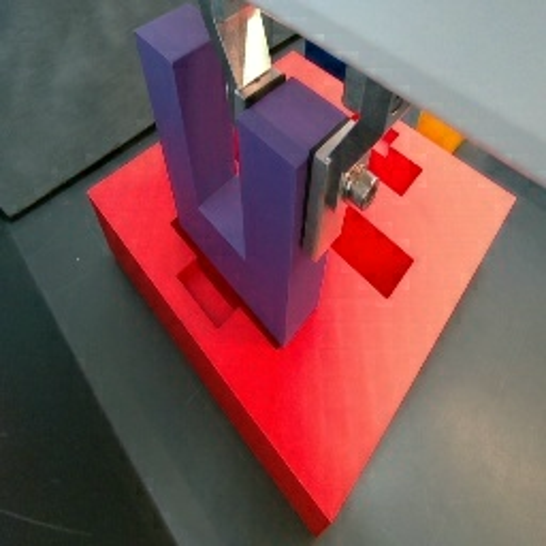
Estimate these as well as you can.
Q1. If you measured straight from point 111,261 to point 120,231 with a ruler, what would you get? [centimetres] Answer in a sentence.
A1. The distance separating point 111,261 and point 120,231 is roughly 6.6 cm.

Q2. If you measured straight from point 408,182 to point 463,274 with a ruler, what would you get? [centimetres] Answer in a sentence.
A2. The distance separating point 408,182 and point 463,274 is roughly 8.7 cm.

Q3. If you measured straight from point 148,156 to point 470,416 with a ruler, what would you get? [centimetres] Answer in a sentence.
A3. The distance separating point 148,156 and point 470,416 is roughly 27.8 cm.

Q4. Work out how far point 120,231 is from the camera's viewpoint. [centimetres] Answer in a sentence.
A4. The distance from the camera to point 120,231 is 22.9 cm.

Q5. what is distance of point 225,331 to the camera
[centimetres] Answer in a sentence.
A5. The camera sees point 225,331 at a depth of 19.6 cm.

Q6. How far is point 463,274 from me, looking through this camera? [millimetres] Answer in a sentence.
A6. The camera sees point 463,274 at a depth of 217 mm.

